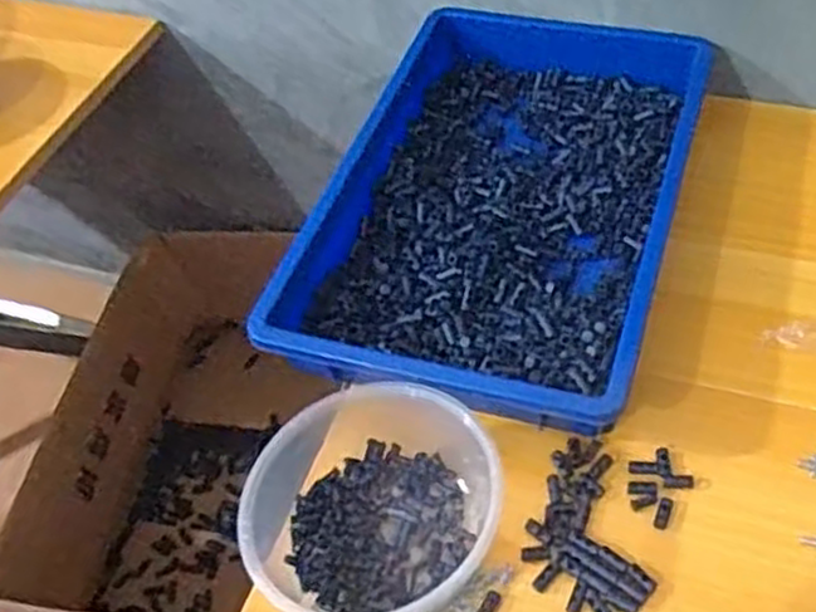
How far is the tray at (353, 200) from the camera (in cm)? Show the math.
Endpoints: (568, 22), (470, 407)
Physical size ≈ 30.4 cm
Size in pixels = √((568 - 470)² + (407 - 22)²) = 397 px
Focal length ≈ 880 px
Distance from the camera = focal length · physical size / size in pixels = 880 · 30.4 / 397 = 67.4 cm
